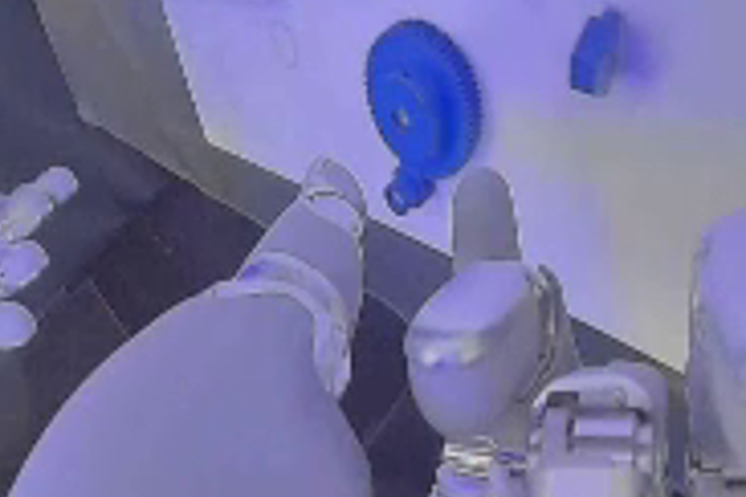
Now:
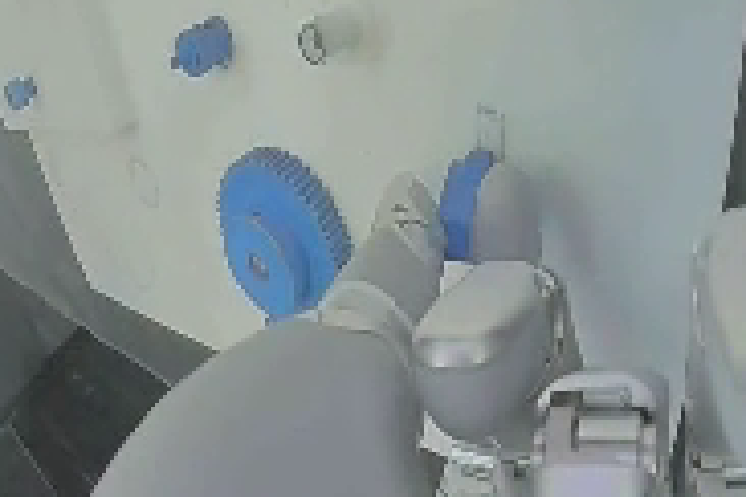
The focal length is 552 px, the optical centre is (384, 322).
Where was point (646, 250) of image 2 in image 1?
[731, 136]
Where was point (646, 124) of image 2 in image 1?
[738, 38]
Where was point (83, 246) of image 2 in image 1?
[207, 102]
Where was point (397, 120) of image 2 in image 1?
[540, 9]
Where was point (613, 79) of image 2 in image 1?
[717, 1]
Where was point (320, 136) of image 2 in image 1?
[469, 15]
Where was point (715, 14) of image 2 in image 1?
out of view
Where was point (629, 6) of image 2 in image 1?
out of view
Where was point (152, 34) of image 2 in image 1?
out of view
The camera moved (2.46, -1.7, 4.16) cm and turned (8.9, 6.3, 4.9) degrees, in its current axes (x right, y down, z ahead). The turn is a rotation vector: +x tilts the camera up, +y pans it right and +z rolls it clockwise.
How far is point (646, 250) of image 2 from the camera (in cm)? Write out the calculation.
Match in image 1: (731, 136)
Lens distortion: too large to triangulate
Estimated depth ≈ 12.9 cm
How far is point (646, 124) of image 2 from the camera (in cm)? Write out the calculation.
Match in image 1: (738, 38)
Lens distortion: too large to triangulate
Estimated depth ≈ 11.4 cm
